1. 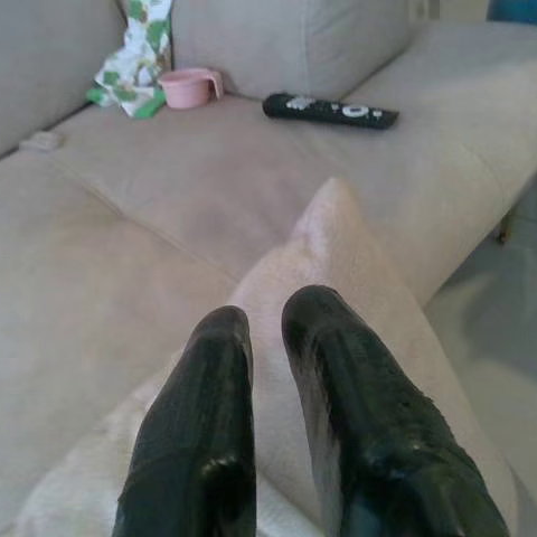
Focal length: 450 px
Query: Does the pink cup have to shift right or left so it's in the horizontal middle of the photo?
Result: Right.
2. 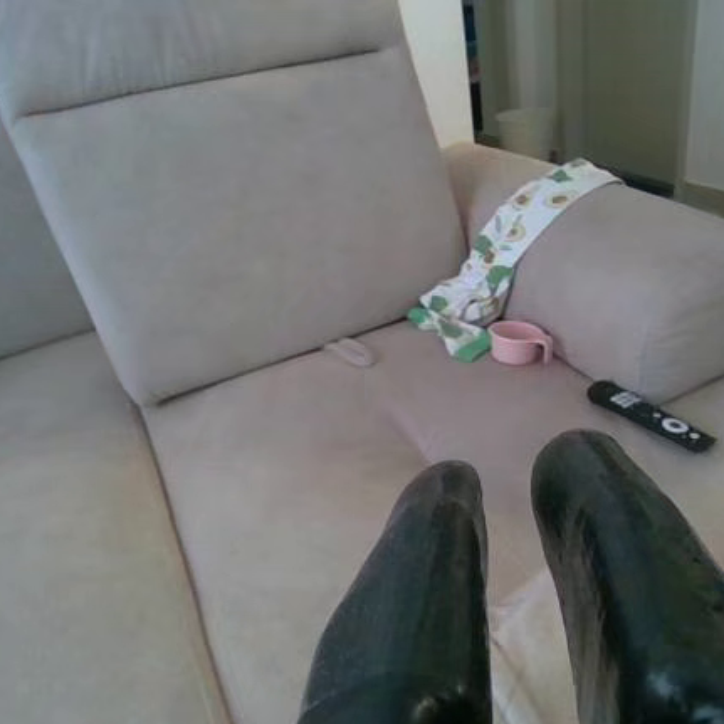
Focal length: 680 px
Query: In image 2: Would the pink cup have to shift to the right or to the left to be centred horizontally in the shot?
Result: Left.
